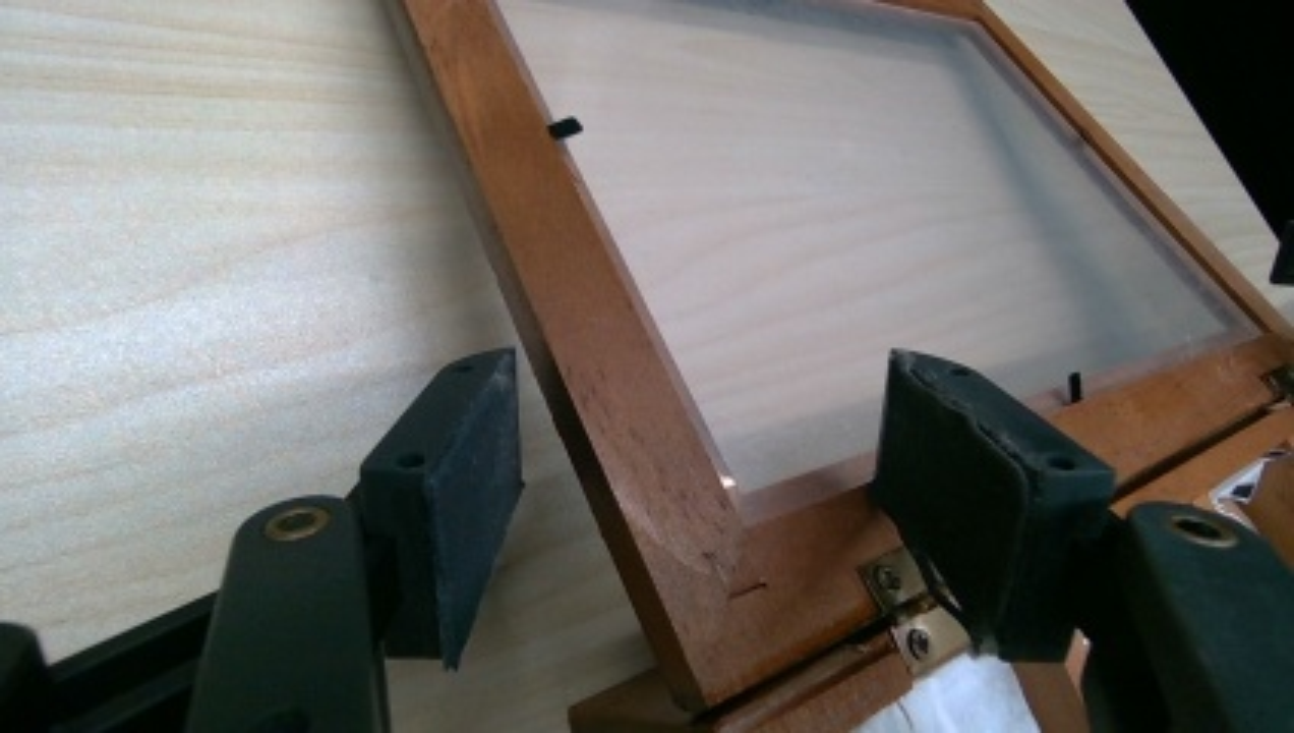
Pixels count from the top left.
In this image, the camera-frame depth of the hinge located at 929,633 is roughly four inches.
